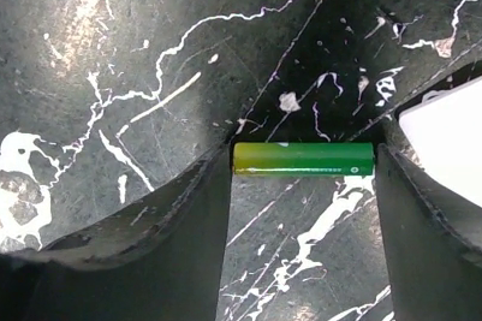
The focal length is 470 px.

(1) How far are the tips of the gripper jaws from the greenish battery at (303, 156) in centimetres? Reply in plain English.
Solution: Right now, the greenish battery at (303, 156) is 0.5 cm from the gripper tips.
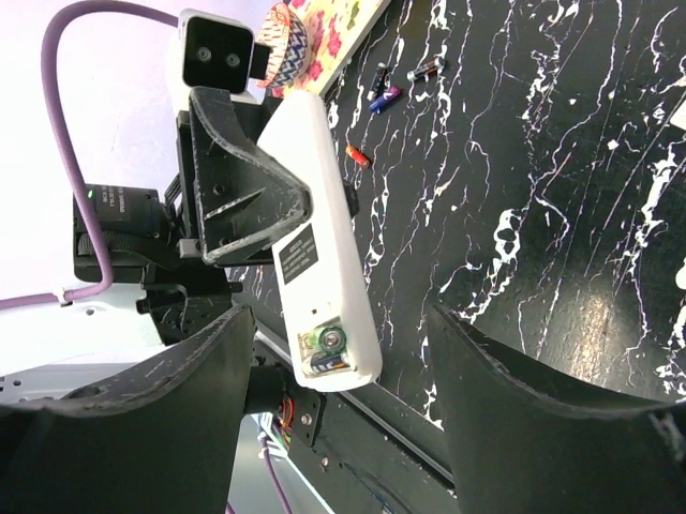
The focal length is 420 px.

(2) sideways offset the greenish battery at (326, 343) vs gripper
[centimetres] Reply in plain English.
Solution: Lining my fingers up with the greenish battery at (326, 343) takes a sideways move of 0.7 cm left.
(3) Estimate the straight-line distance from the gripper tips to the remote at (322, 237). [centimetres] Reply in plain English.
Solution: Measured at the fingertips, my distance to the remote at (322, 237) is 3.8 cm.
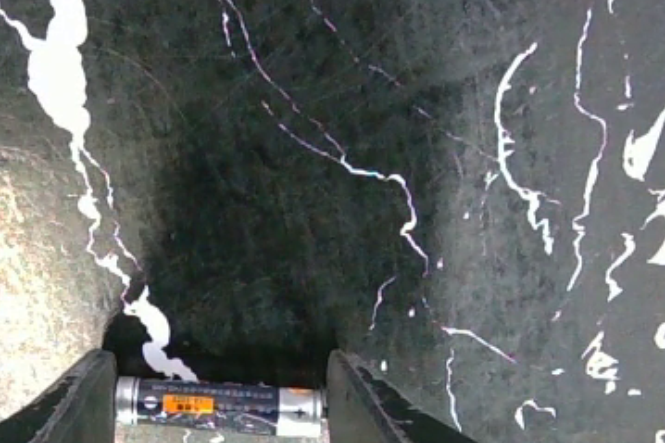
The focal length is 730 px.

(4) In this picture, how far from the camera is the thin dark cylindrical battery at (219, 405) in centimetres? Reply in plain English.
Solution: The estimated depth of the thin dark cylindrical battery at (219, 405) from the camera is 14.7 cm.
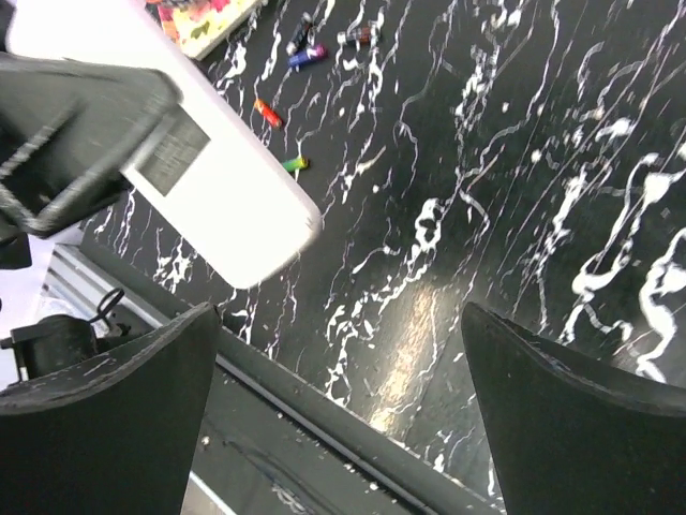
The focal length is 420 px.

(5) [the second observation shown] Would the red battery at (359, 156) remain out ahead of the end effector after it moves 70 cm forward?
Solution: no
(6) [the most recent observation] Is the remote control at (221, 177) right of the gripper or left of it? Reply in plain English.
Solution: To line up with the remote control at (221, 177), the gripper must shift left.
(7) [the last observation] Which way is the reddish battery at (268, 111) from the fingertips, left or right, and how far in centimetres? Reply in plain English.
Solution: Lining my fingers up with the reddish battery at (268, 111) takes a sideways move of 8.2 cm left.
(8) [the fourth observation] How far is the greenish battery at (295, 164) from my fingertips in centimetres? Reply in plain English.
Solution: The straight-line distance between the gripper tips and the greenish battery at (295, 164) is 30.5 cm.
